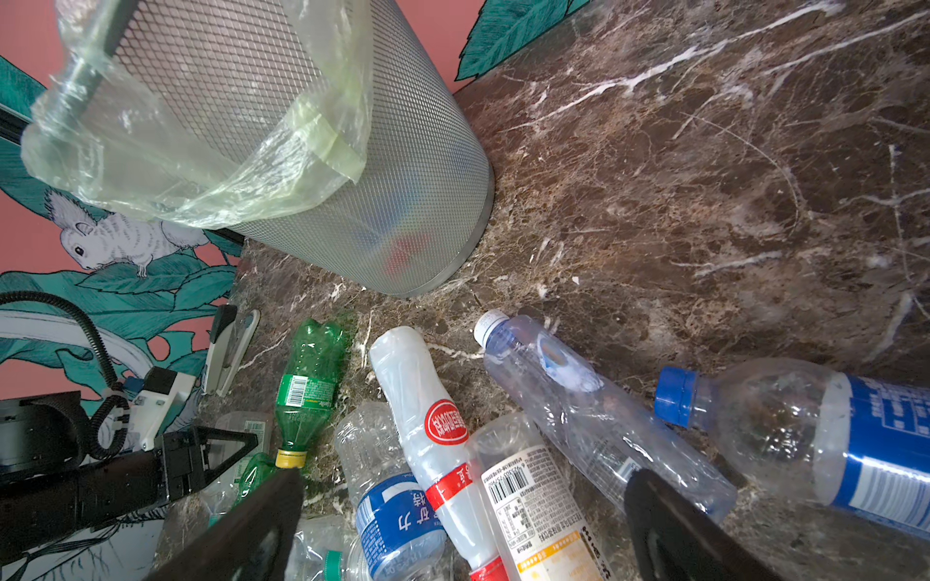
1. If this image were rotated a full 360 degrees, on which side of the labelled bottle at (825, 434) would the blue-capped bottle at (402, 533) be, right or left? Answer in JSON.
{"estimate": "left"}
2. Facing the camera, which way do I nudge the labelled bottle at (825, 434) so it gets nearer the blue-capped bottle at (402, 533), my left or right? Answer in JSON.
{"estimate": "right"}
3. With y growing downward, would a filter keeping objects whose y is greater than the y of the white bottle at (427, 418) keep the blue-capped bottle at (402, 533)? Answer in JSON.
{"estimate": "yes"}
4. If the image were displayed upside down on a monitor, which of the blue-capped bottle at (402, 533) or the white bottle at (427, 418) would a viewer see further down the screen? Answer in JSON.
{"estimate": "the white bottle"}
